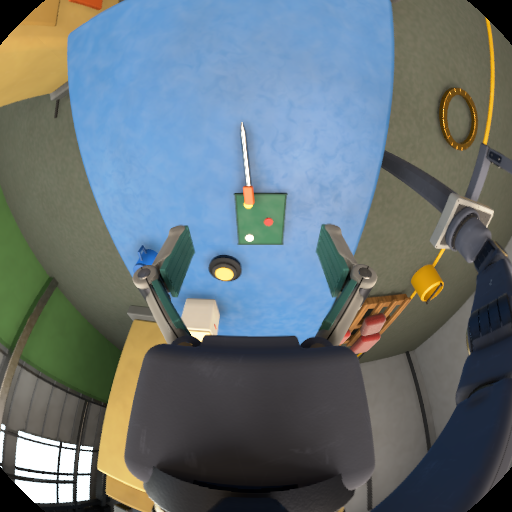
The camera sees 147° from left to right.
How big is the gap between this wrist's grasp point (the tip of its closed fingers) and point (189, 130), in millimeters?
370

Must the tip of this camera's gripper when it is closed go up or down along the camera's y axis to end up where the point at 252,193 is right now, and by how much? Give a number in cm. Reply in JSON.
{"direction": "up", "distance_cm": 12.9}

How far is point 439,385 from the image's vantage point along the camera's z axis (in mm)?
2705

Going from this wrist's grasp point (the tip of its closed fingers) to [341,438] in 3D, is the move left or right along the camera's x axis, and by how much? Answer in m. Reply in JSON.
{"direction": "right", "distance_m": 0.022}

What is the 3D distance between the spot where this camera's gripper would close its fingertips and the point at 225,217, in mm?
390

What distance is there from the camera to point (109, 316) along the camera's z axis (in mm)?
2675

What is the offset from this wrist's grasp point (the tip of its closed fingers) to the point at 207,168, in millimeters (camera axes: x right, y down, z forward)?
(-110, -189, 283)

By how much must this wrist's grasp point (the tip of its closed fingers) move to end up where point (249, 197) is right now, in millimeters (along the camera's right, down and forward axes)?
(-14, -121, 303)

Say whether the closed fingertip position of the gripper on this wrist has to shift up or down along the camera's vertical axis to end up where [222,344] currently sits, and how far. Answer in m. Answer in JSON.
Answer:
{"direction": "down", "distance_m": 0.040}

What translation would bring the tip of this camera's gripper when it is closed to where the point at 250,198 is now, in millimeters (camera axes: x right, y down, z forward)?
(-12, -119, 304)

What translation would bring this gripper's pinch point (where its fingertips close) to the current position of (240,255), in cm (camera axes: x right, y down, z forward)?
(-4.5, 1.0, 45.8)

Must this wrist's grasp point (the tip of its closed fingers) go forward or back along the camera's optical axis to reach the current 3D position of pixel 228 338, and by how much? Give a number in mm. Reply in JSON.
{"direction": "back", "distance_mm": 75}

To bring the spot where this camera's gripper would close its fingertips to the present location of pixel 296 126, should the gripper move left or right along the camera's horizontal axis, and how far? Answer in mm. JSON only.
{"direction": "right", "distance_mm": 86}

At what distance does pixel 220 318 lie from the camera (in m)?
0.838

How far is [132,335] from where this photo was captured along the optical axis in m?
2.079

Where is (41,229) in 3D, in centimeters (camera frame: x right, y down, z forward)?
(-273.3, -33.8, 146.8)

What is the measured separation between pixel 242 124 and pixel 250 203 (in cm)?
18.0

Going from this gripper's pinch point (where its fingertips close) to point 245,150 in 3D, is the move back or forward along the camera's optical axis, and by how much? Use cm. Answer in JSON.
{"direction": "forward", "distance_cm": 24.3}
